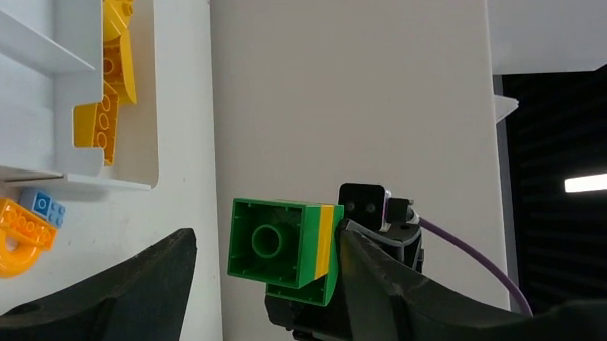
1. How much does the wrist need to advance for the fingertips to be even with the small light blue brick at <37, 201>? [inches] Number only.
2.8
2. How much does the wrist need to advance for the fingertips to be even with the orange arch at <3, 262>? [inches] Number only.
1.2
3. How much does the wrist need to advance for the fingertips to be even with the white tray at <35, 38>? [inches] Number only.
5.1
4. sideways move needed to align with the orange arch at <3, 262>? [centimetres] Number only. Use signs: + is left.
15.9
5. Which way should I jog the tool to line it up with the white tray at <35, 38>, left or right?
left
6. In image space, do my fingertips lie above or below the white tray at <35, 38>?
Below.
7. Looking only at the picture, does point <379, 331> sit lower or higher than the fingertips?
Lower.
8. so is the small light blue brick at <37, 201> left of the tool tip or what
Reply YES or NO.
YES.
